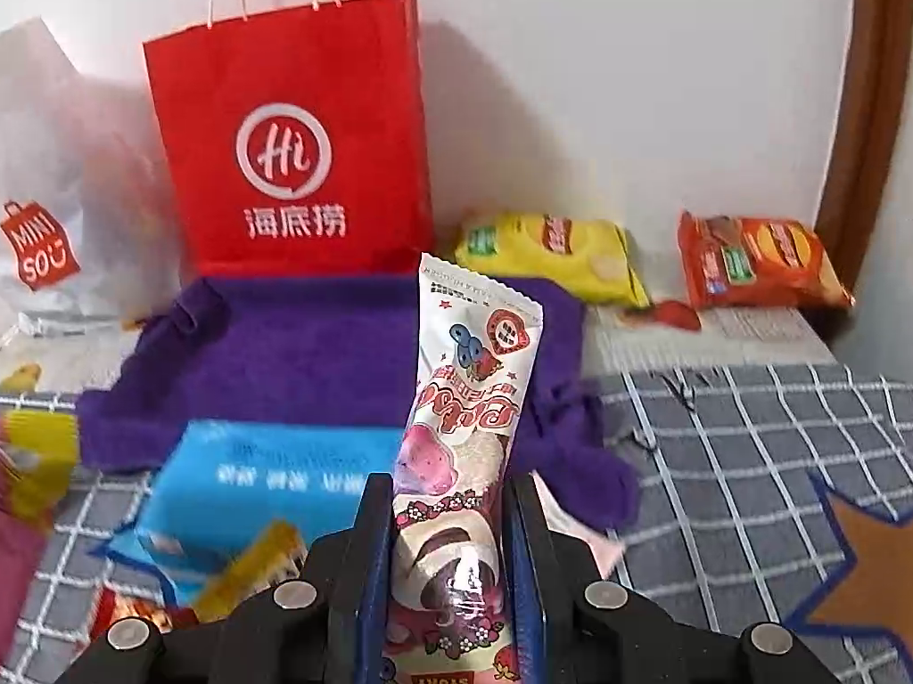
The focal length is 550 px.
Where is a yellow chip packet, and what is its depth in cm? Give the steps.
Location: (575, 254)
Opposite edges: (456, 247), (631, 265)
Span in pixels = √((631 - 456)² + (265 - 247)²) = 176 px
Actual span ≈ 16.4 cm
Distance = focal length · actual span / span in pixels = 550 · 16.4 / 176 = 51.2 cm
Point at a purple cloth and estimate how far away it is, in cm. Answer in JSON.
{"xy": [303, 350], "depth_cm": 44.2}
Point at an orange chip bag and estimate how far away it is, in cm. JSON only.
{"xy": [734, 262], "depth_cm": 48.4}
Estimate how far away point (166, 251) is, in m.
0.487
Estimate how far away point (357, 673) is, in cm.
6.7
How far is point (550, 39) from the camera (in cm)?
45.3
